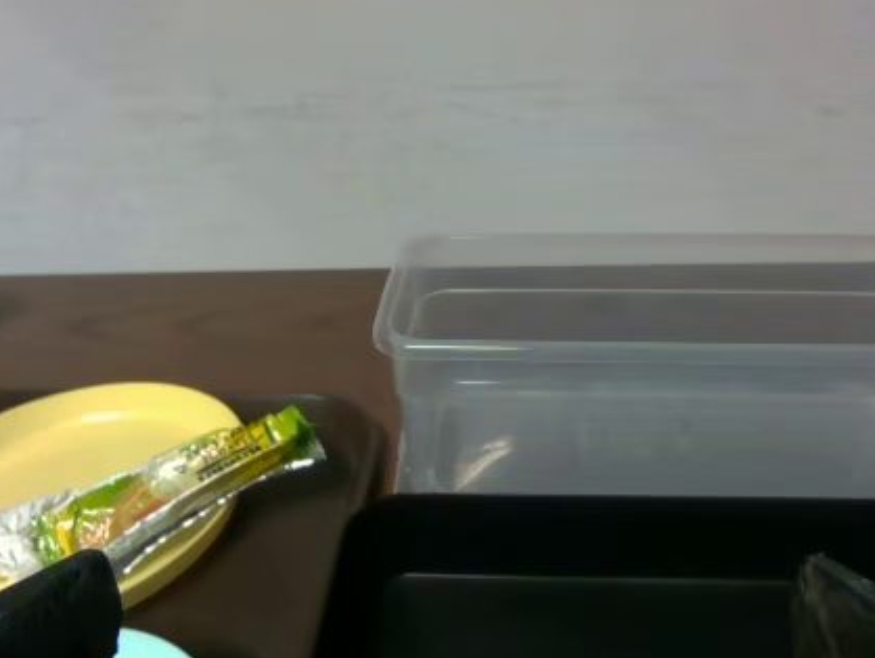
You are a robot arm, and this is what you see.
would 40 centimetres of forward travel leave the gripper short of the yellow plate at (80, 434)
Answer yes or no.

no

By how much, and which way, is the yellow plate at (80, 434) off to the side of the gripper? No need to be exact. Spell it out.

twenty-two centimetres left

